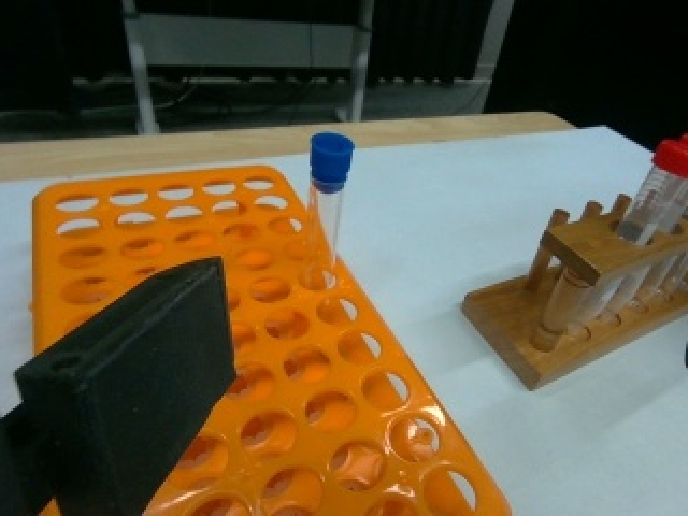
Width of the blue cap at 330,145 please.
1.5 cm, roughly.
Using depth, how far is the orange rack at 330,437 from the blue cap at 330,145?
Approximately 10.6 cm.
